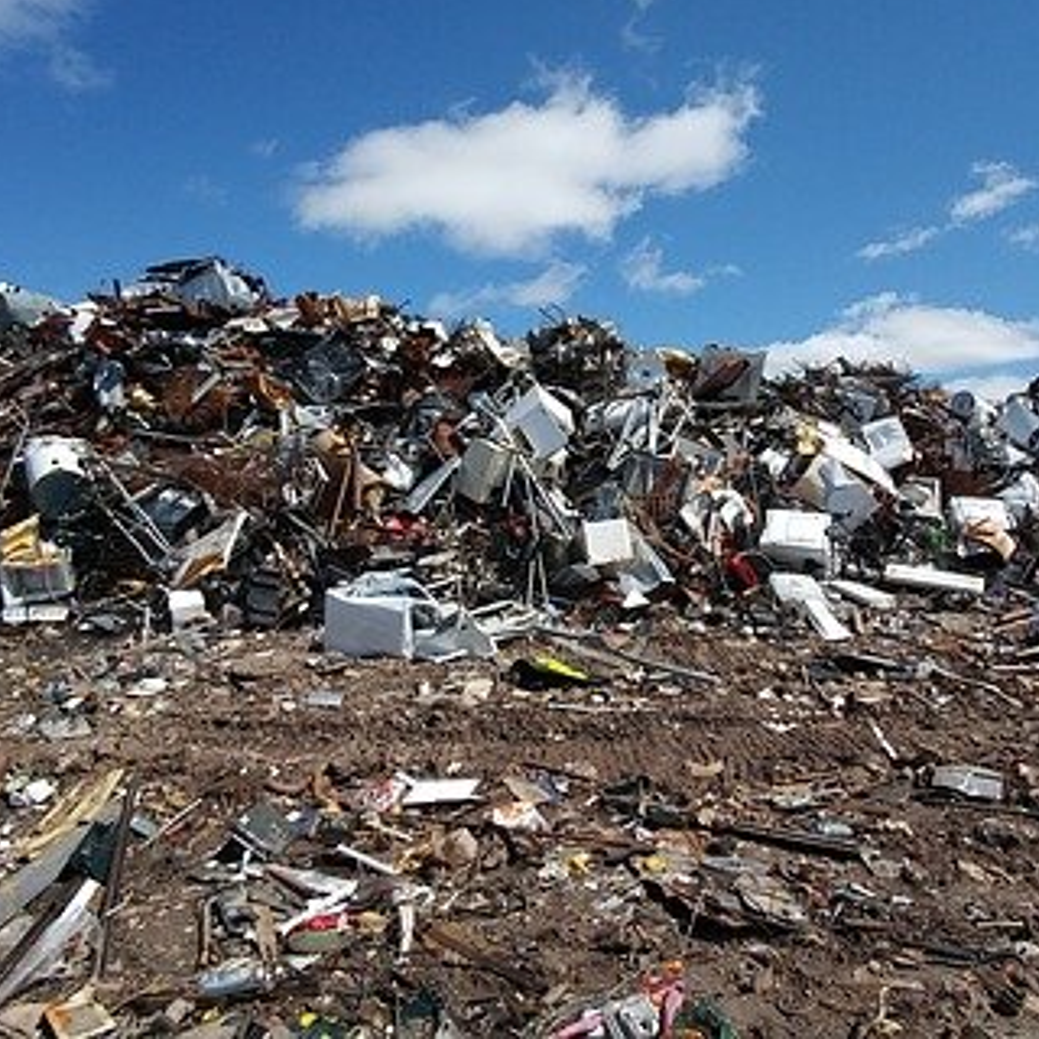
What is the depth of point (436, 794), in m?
5.584
